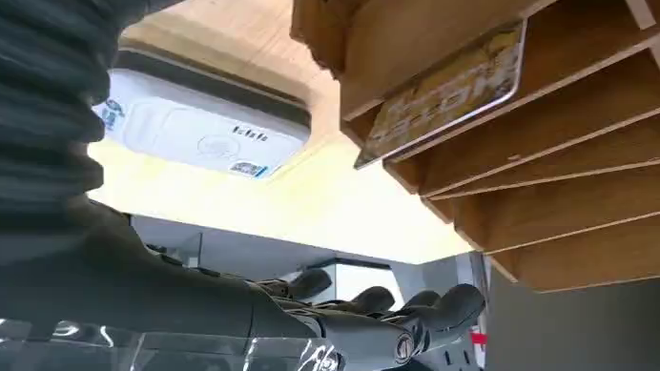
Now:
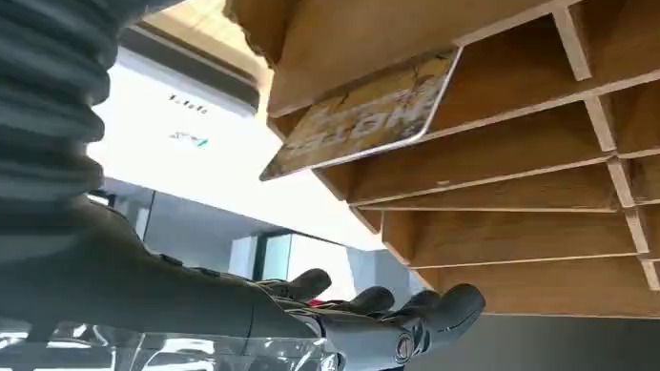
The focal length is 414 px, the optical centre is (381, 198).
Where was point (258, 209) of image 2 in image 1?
[310, 234]
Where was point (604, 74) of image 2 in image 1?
out of view
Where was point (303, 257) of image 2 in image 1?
[349, 285]
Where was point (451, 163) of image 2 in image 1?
[519, 138]
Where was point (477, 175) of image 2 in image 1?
[547, 143]
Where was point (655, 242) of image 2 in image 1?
out of view
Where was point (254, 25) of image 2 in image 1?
[317, 41]
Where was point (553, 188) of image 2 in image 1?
[624, 145]
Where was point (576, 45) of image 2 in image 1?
out of view
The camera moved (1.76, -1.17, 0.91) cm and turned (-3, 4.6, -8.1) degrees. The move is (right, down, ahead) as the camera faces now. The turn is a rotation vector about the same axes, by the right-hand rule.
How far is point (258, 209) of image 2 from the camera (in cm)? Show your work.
In image 1: (310, 234)
Lens distortion: small
Corrected for the turn = (310, 234) rotated by (3, -4.6, 8.1) degrees = (273, 200)
Disparity in x = 273 - 258 = 15 px
Pixels from centre = 273 - 381 = -108 px
Depth = (focal length * move right - pixels from centre * move ahead) / disparity = (414 * 1.76 - (-108) * 0.91) / 15 = (728.64 - (-98.28)) / 15 = 826.92 / 15 = 55.1 cm
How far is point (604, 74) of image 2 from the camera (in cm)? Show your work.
In image 1: out of view, so can't triangulate
Depth ≈ 10.1 cm
